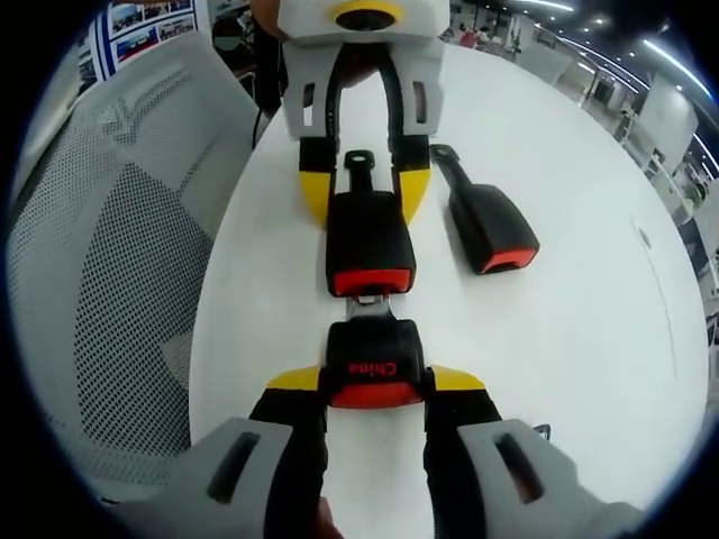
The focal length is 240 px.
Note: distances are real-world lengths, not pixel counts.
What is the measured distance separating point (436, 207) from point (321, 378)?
0.536ft

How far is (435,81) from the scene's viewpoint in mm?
109

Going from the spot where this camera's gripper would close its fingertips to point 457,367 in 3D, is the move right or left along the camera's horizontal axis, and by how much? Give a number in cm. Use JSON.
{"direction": "right", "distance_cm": 5.2}

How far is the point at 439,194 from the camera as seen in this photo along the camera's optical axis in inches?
8.01

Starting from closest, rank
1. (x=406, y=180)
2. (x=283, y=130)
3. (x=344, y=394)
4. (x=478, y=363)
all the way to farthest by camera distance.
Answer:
(x=344, y=394) → (x=478, y=363) → (x=406, y=180) → (x=283, y=130)

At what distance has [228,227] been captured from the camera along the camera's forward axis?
18.2 centimetres

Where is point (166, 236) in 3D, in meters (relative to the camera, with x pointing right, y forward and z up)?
(-0.260, 0.228, 0.043)

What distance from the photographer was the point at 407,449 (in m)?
0.11

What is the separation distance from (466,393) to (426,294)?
8.2cm

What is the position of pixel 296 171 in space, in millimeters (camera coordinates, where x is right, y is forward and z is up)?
(-71, 218, 98)

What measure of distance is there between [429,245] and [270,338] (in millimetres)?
130

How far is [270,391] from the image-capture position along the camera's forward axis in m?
0.08

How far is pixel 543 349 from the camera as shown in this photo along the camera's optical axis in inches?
5.26

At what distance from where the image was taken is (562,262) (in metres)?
0.17

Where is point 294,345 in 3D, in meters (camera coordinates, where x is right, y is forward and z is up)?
(-0.044, 0.137, -0.046)

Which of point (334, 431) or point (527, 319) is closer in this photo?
point (334, 431)

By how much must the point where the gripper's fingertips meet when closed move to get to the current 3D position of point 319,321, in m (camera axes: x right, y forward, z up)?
(-0.033, 0.019, 0.029)

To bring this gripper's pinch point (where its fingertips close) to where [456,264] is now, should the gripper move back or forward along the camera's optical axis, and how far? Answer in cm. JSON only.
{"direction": "forward", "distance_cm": 4.2}

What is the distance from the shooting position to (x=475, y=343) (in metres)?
0.14

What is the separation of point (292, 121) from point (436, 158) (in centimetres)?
15.4

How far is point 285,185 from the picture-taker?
0.21 meters

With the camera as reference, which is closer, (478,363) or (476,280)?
(478,363)

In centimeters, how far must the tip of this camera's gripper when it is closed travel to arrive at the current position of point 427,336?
4.2

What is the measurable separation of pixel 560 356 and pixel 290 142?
1.140ft

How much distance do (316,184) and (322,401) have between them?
0.13 m

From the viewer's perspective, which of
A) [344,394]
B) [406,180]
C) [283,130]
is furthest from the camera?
[283,130]

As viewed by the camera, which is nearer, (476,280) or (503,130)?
(476,280)
